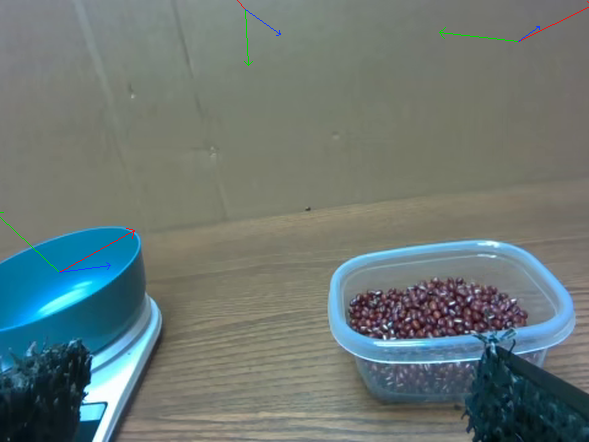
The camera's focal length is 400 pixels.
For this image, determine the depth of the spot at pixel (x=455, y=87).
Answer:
55 cm
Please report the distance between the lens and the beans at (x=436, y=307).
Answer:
31 cm
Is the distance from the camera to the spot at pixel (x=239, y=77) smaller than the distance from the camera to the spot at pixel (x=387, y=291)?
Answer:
no
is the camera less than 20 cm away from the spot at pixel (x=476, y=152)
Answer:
no
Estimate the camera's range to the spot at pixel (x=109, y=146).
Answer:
62 cm
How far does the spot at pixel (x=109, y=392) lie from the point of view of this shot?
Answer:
32 cm
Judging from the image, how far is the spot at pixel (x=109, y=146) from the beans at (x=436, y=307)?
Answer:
54 cm
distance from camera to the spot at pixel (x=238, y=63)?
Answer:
56 cm
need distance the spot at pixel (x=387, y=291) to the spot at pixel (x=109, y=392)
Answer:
25 cm
